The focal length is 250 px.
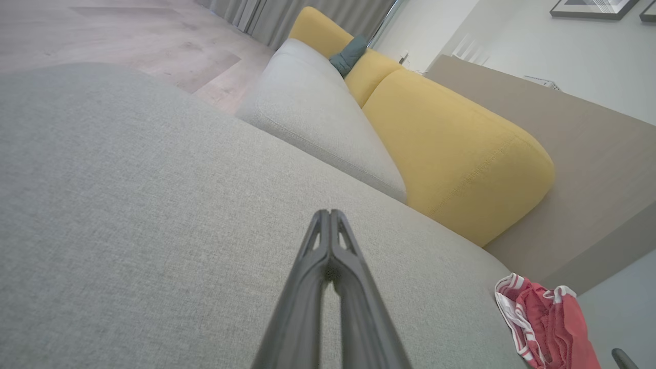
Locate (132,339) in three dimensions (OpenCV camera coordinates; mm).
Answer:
(-118, 87, 145)

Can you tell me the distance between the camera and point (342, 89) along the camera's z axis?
148.4 centimetres

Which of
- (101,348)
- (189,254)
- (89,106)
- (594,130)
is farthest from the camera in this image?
(594,130)

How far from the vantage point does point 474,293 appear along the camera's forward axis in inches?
16.05

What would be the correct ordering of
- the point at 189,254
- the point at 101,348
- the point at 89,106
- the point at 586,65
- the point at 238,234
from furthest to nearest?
1. the point at 586,65
2. the point at 89,106
3. the point at 238,234
4. the point at 189,254
5. the point at 101,348

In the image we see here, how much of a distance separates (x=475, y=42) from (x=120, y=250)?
7.261 ft

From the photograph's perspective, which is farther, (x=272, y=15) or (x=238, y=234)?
(x=272, y=15)

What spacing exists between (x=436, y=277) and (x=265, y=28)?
12.381ft

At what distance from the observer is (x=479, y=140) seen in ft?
2.356

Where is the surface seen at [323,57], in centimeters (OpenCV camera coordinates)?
(-3.9, -133.4, 239.3)

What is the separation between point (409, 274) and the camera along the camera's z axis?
1.120 feet

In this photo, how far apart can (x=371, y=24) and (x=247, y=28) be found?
1640 mm

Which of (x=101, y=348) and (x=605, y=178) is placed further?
(x=605, y=178)

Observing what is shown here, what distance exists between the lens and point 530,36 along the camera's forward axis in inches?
56.85

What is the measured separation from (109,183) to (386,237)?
0.333 m

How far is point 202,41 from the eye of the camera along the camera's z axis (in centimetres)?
191.8

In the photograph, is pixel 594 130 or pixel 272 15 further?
pixel 272 15

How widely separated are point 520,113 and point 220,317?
4.160ft

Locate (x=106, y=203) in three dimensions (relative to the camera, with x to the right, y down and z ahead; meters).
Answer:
(-0.172, 0.006, 0.189)

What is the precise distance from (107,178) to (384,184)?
2.120 ft

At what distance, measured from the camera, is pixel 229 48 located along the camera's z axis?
85.04 inches

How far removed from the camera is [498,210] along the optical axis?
29.90 inches

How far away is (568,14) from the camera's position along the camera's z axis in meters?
1.245
